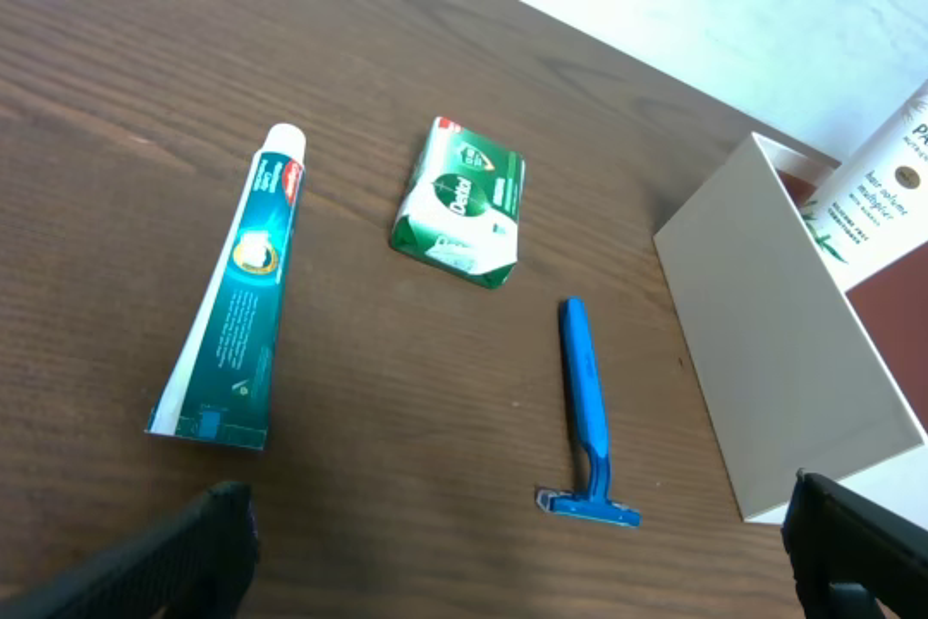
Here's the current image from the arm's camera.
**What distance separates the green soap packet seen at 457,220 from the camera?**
255 mm

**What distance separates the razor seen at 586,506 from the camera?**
217 mm

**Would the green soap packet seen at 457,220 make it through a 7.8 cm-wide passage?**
yes

